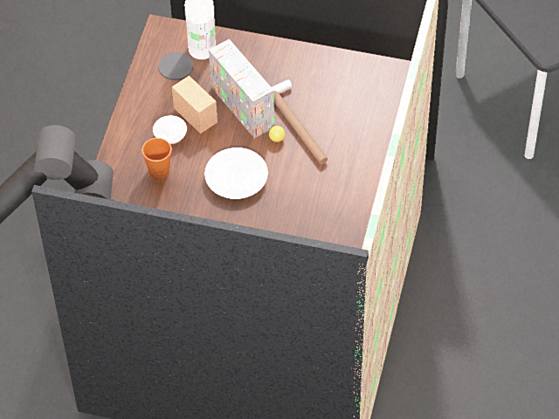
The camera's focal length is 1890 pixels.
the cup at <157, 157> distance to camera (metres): 4.98
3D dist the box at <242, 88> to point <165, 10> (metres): 1.40
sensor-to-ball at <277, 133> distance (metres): 5.00
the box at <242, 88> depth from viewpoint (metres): 4.93
